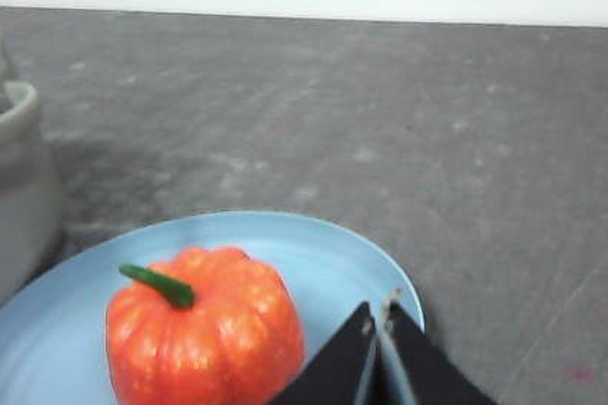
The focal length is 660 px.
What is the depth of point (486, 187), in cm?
44.0
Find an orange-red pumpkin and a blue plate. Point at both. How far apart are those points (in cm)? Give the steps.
Orange-red pumpkin: at (203, 339), depth ≈ 24.8 cm
Blue plate: at (31, 355), depth ≈ 31.1 cm
Difference in the image plane ≈ 9.9 cm
Depth difference = 31.1 - 24.8 = 6.3 cm
Distance = sqrt(difference in the image plane^2 + depth difference^2) = sqrt(9.9^2 + 6.3^2) = 11.7 cm
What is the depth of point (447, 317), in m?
0.333
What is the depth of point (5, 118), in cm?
26.5
